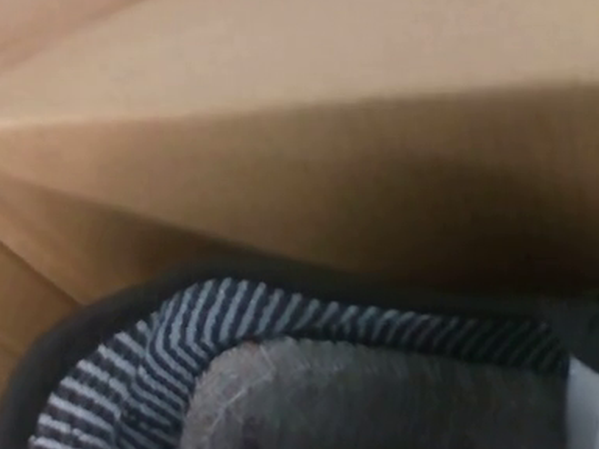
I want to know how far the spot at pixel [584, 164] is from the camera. 16.0 cm.
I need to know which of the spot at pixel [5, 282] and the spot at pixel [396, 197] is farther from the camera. The spot at pixel [5, 282].
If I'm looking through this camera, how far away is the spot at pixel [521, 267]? 18.1 cm.
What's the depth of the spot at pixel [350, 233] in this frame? 18.7 cm.
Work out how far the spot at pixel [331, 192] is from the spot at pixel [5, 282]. 8.9 cm.
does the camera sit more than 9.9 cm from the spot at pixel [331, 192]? Yes.
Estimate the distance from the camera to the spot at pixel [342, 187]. 17.9 cm.
